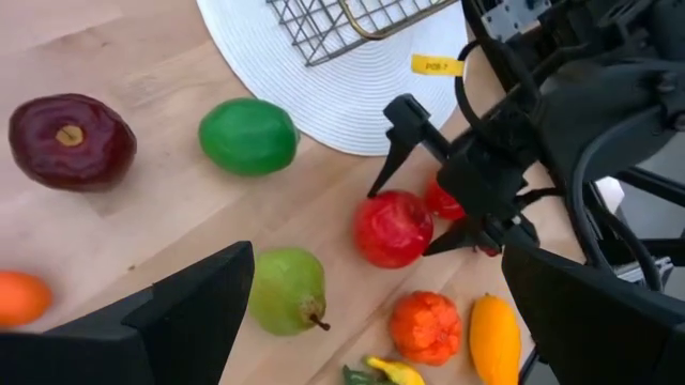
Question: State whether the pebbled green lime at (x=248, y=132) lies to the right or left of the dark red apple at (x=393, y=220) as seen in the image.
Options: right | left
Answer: left

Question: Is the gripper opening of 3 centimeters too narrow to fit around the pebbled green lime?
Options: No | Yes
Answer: Yes

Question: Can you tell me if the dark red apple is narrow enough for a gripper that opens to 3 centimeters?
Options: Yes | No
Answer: No

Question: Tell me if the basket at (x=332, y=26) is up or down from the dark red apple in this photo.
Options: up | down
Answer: up

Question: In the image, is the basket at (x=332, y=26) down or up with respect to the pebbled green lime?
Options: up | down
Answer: up

